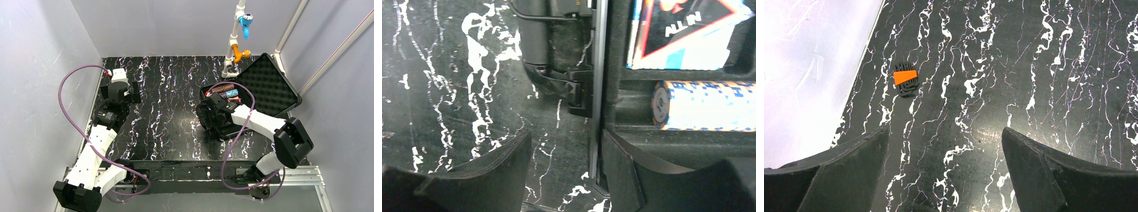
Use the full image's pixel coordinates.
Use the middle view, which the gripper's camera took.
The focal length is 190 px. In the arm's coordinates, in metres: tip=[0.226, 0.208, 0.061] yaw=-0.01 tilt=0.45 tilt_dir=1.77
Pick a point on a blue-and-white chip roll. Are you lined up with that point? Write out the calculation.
Blue-and-white chip roll: at (708, 106)
Where the gripper would land: (571, 107)
Error right in the picture ≈ 0.100 m
Error up in the picture ≈ 0.025 m
Picture right, in the arm's axes = (cos(yaw), sin(yaw)) = (cos(-0.01), sin(-0.01)) = (1.000, -0.010)
Picture up, in the arm's axes = (-sin(yaw), cos(yaw)) = (0.010, 1.000)
Move = error right × picture right + error up × picture up = 0.100 × (1.000, -0.010) + 0.025 × (0.010, 1.000) = (0.100, 0.024) m
Target = tip + move = (0.226, 0.208) + (0.100, 0.024) = (0.326, 0.232) m
Distance to move = √(0.100² + 0.024²) = 0.103 m
Lined up (within 0.02 m)? 0.103 ≥ 0.02, so no
